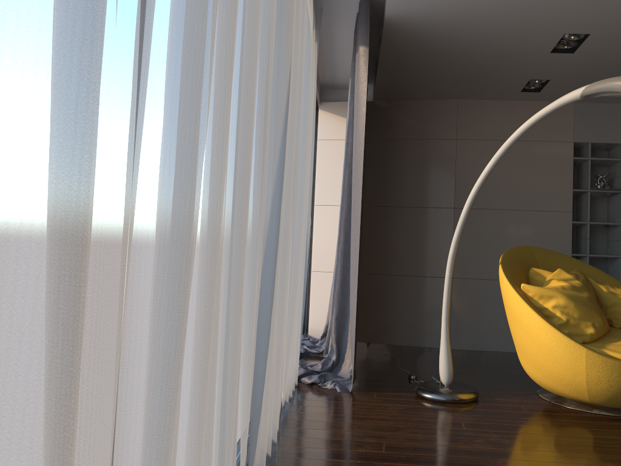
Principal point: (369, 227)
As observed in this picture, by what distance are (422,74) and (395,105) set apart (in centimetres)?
83

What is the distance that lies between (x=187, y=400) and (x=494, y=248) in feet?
15.0

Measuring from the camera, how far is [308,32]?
313 cm

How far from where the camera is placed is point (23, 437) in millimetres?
476

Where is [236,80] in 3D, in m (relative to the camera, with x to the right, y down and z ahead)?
(-0.33, -0.37, 1.34)

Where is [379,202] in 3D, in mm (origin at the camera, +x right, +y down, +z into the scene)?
(105, -261, 5493)

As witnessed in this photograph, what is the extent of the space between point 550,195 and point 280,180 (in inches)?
156

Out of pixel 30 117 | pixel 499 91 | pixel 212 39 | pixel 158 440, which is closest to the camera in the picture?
pixel 30 117

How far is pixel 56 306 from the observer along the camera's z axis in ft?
1.61

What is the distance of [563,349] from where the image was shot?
294 centimetres

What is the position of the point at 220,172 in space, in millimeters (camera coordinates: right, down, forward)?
(-302, -112, 1083)

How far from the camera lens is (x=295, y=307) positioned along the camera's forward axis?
9.82ft

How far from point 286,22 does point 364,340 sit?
3.94 metres

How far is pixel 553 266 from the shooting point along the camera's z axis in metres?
4.02

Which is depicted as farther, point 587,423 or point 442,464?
point 587,423

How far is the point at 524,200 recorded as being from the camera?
5.30 m

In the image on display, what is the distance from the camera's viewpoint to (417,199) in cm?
541

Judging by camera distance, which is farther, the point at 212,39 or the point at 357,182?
the point at 357,182

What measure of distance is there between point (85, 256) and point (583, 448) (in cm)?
261

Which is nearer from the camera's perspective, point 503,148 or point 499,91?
point 503,148

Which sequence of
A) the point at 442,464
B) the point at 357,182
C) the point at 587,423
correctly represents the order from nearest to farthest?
the point at 442,464 < the point at 587,423 < the point at 357,182

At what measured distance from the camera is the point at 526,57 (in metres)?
4.23

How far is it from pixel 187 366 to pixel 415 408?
7.57 ft
